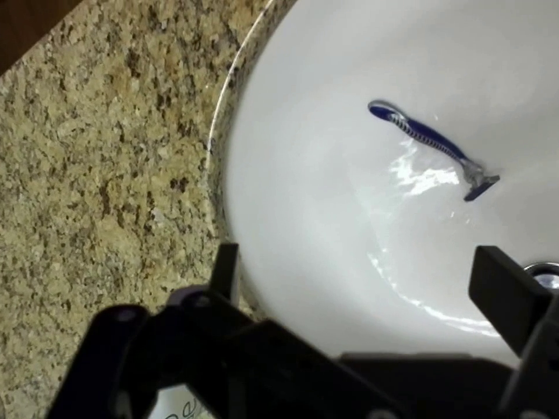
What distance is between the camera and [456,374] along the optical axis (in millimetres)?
92

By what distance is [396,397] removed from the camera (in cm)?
8.4

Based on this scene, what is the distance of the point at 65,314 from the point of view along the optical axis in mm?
468

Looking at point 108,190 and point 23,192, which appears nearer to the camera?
point 108,190

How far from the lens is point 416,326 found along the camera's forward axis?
38.3cm

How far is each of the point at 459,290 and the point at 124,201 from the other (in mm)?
316

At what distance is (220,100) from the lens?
0.35 metres

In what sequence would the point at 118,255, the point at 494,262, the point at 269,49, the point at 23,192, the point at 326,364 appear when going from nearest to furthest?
1. the point at 326,364
2. the point at 494,262
3. the point at 269,49
4. the point at 118,255
5. the point at 23,192

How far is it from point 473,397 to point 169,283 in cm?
33.2

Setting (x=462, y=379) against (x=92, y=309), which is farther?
(x=92, y=309)

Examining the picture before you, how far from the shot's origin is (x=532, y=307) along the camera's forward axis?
0.12m

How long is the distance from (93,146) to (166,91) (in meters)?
0.11

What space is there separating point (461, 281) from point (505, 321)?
0.823ft

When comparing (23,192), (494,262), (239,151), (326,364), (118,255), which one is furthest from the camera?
(23,192)

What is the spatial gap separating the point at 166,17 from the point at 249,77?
0.315ft

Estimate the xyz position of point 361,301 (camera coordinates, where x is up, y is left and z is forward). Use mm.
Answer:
(-86, -76, 396)

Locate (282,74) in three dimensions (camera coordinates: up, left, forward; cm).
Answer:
(10.3, -0.2, 32.7)

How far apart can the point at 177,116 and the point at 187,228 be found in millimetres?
98

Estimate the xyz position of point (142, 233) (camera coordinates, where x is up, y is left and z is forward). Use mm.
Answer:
(-23, 128, 398)

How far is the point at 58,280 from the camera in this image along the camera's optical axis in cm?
46.9

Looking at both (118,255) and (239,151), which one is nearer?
(239,151)

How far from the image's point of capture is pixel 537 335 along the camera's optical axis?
9.5 cm

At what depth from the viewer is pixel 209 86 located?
34.9 centimetres
